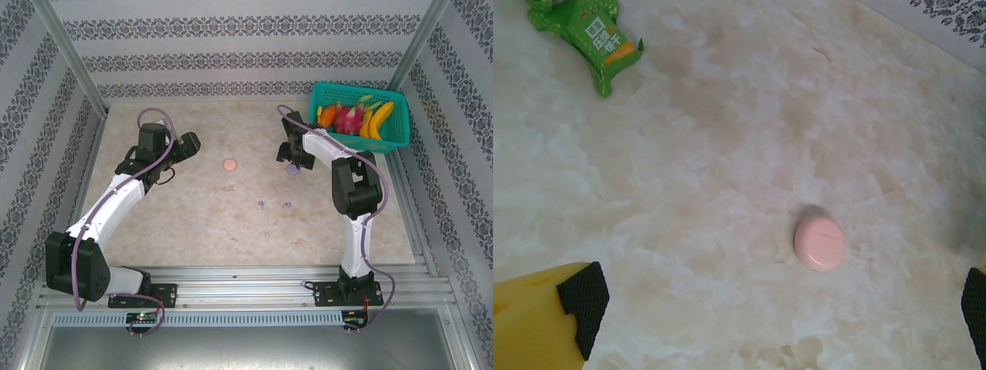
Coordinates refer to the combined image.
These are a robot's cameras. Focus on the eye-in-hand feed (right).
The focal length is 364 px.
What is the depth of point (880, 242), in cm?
37.6
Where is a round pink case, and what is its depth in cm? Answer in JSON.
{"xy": [820, 243], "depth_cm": 31.7}
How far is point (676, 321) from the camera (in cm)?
26.1
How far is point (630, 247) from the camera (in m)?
0.26
